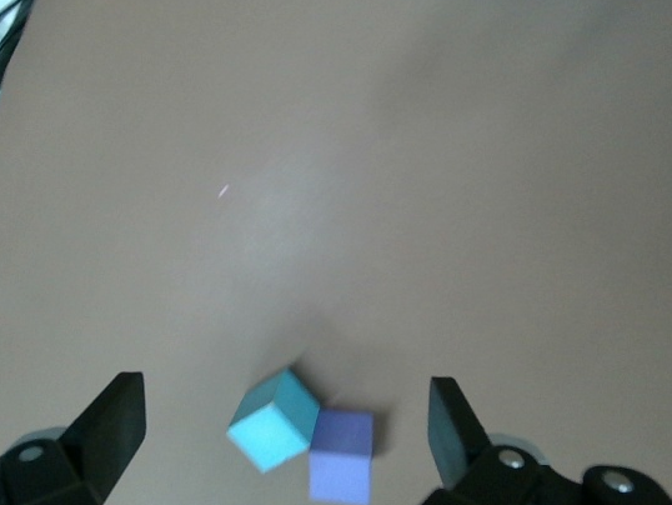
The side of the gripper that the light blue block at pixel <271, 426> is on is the left.
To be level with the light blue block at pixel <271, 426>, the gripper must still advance 0.290 metres.
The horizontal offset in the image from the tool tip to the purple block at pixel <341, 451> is 0.032 metres right.
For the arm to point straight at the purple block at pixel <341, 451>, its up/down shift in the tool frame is 0.188 metres down.
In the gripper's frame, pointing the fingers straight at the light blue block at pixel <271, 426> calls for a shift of 0.036 metres left and 0.165 metres down.
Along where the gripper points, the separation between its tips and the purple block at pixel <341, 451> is 0.285 metres.
